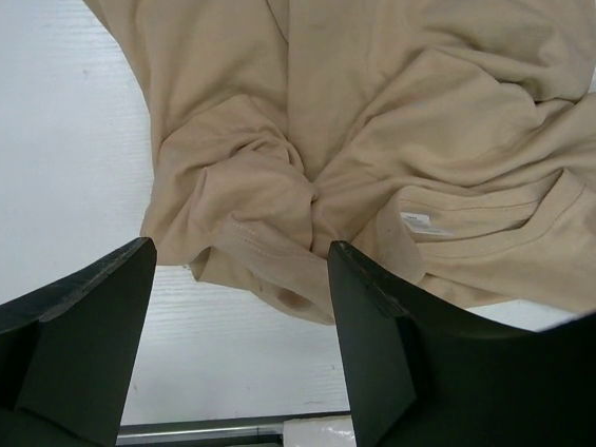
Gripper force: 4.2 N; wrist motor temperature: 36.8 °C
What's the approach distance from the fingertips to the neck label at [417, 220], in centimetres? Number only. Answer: 9.2
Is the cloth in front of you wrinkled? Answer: Yes, it's wrinkled.
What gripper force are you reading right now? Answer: My gripper force reads 4.2 N.
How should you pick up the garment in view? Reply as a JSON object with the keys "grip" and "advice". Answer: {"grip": "gentle pinch", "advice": "Grasp a raised fold and lift slowly so that the fabric doesn't snag or stretch."}
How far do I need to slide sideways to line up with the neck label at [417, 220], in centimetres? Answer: 12.0 to the right
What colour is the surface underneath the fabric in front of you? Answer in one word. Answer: White
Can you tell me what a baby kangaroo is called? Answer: A baby kangaroo is called a joey.
